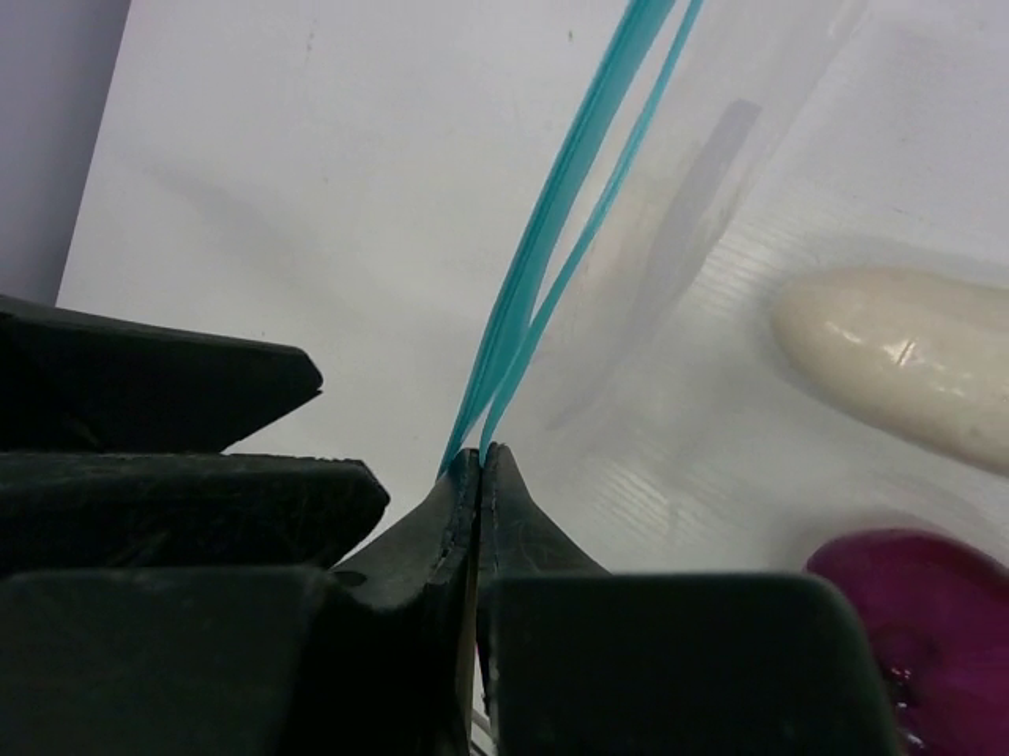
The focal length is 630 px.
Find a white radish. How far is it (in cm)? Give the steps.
Location: (902, 359)
Edges: (882, 427), (916, 270)
Size in the image = sqrt((916 - 882)^2 + (427 - 270)^2) = 161 px
Real size ≈ 5.4 cm
Depth = focal length * real size / size in the image = 630 * 5.4 / 161 = 21.1 cm
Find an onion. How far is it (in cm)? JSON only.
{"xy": [915, 638], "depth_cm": 19.1}
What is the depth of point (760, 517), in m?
0.26
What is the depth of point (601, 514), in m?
0.30
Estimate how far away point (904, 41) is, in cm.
23.4
